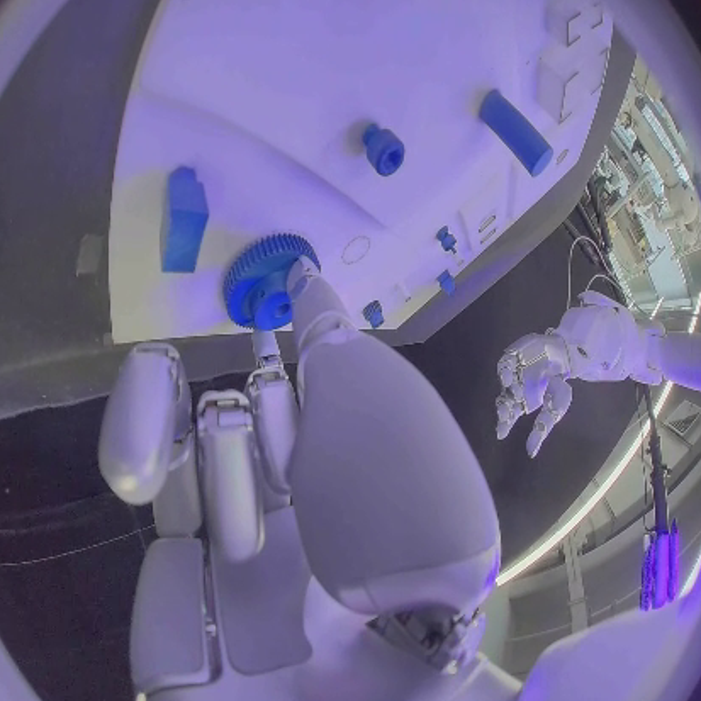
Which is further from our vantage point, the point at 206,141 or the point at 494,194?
the point at 494,194

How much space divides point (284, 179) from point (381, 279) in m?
0.146

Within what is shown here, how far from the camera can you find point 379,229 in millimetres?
156

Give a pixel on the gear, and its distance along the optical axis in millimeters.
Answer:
(269,280), 116 millimeters

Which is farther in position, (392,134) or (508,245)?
(508,245)

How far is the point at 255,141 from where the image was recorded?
6.8cm

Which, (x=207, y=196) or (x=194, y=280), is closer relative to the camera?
(x=207, y=196)

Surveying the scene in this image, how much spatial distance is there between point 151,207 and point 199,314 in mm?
71

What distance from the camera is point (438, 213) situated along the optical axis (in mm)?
175

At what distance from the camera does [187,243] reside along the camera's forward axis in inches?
2.29

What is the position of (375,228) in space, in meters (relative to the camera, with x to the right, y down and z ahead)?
(0.019, -0.069, 0.153)

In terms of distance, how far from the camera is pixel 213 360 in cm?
17.8

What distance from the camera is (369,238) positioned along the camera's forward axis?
15.8cm

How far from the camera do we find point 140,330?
0.097 meters

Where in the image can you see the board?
[269,111]

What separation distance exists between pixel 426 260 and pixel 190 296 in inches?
8.97

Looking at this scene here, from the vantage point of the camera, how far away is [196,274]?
98 millimetres

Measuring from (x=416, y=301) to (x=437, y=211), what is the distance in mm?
179

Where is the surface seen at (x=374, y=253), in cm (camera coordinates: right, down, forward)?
(2.0, -6.2, 17.9)
